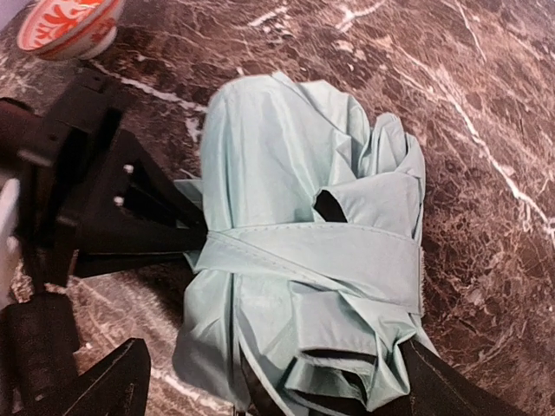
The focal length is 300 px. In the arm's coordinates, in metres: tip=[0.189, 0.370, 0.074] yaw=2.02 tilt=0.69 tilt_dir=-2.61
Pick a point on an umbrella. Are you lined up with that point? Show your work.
Umbrella: pixel (303, 251)
Spot straight below the gripper: (270, 359)
Gap right in the picture ~ 0.012 m
Gap up in the picture ~ 0.038 m
Picture right, in the arm's axes = (cos(yaw), sin(yaw)) = (cos(2.02), sin(2.02)) = (-0.434, 0.901)
Picture up, in the arm's axes = (-sin(yaw), cos(yaw)) = (-0.901, -0.434)
Move = gap right * picture right + gap up * picture up = 0.012 * (-0.434, 0.901) + 0.038 * (-0.901, -0.434) = (-0.039, -0.006) m
Goal = tip + move = (0.189, 0.370) + (-0.039, -0.006) = (0.150, 0.364) m
Distance to move = sqrt((-0.039)**2 + (-0.006)**2) = 0.039 m
Lined up (within 0.02 m)? 0.039 >= 0.02, so no
